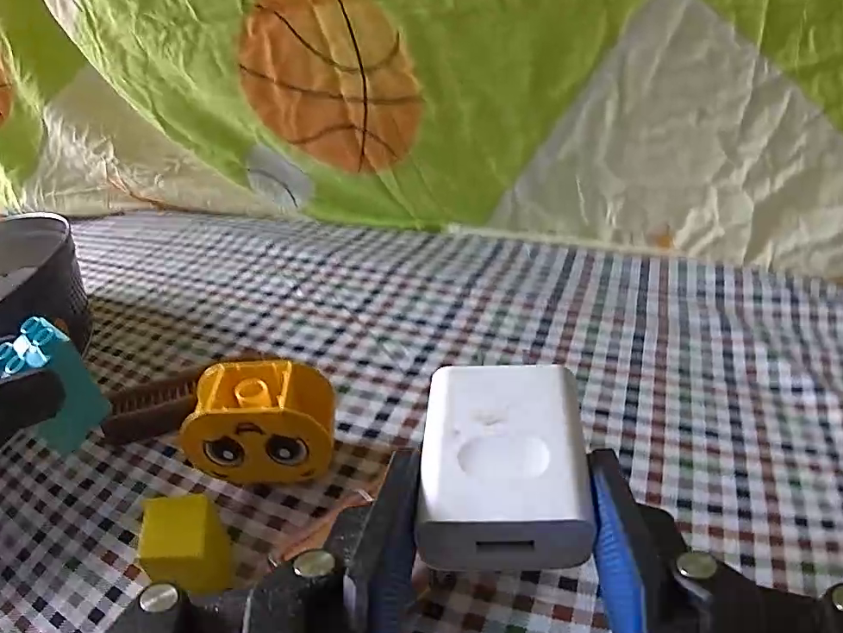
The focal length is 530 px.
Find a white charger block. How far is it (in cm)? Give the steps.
Location: (506, 481)
Edge pixels: (421, 467), (586, 467)
Size in the image = 586 - 421 = 165 px
True size ≈ 3.4 cm
Distance = focal length · true size / size in the image = 530 · 3.4 / 165 = 10.9 cm
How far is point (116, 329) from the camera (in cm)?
28.2
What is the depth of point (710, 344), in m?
0.30
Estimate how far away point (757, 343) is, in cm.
29.6
